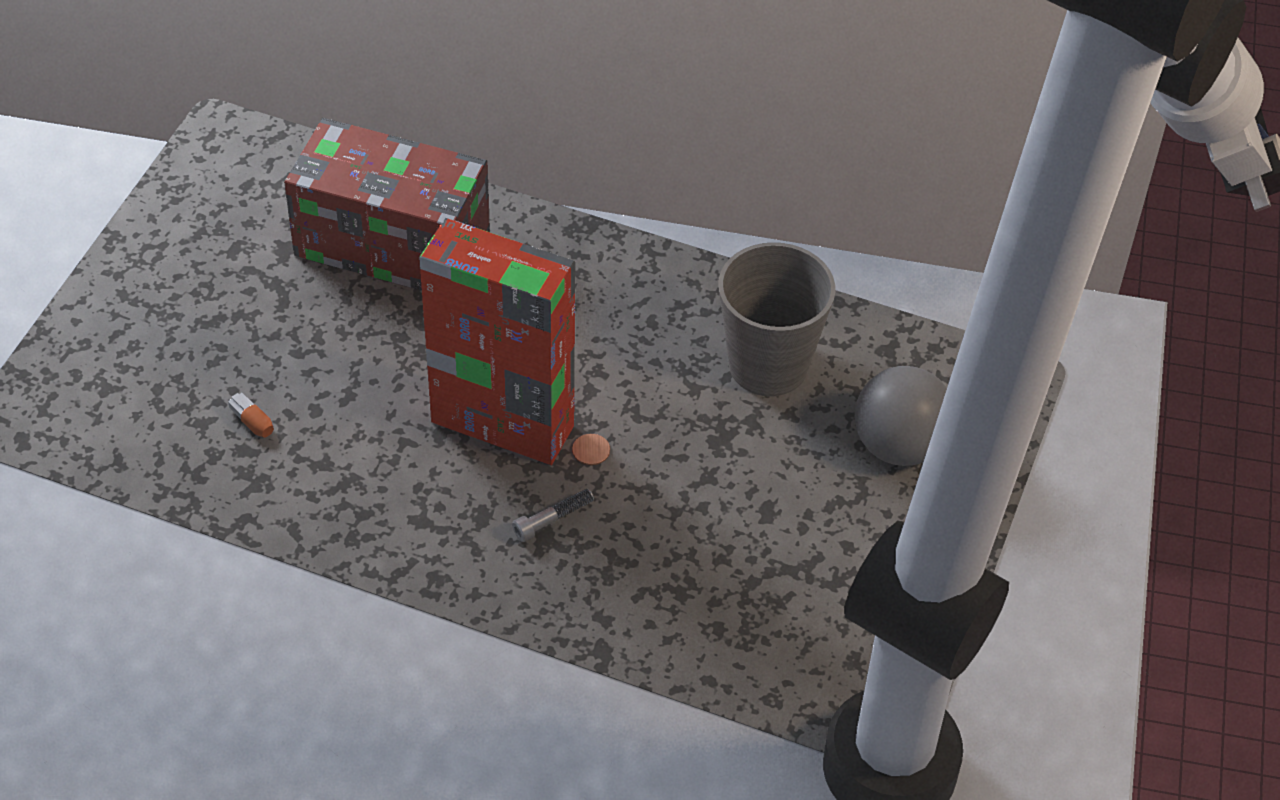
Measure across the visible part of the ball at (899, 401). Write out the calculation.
Physical span ~ 6.5 cm
Opposite edges: (881, 459), (911, 366)
Span in pixels = sqrt((911 - 881)**2 + (459 - 366)**2) = 98 px
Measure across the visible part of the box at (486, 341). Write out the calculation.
Physical span ~ 9.9 cm
Opposite edges: (425, 341), (574, 341)
Span in pixels = 574 - 425 = 149 px
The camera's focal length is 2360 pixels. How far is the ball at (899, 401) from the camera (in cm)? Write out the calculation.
Depth = focal length * physical span / span in pixels = 2360 * 6.5 / 98 = 156.5 cm
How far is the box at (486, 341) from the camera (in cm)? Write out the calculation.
Depth = focal length * physical span / span in pixels = 2360 * 9.9 / 149 = 156.8 cm
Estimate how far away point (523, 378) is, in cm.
152.2
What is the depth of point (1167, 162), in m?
2.922
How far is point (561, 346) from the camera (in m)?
1.508
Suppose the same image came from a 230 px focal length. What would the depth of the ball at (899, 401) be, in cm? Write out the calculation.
Depth = focal length * physical span / span in pixels = 230 * 6.5 / 98 = 15.3 cm
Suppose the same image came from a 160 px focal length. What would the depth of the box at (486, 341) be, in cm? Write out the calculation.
Depth = focal length * physical span / span in pixels = 160 * 9.9 / 149 = 10.6 cm
